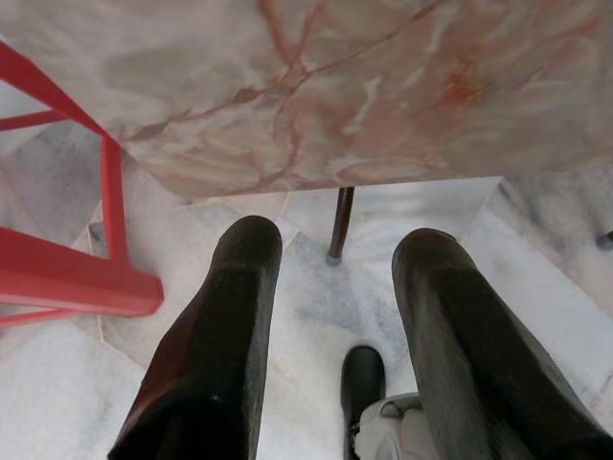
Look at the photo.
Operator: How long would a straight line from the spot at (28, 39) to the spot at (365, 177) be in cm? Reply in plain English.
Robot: That's roughly 31.5 centimetres.
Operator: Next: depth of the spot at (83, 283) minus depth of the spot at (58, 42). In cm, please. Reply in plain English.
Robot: I'd say 27.7 centimetres.
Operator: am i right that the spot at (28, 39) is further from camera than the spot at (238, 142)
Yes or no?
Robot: no
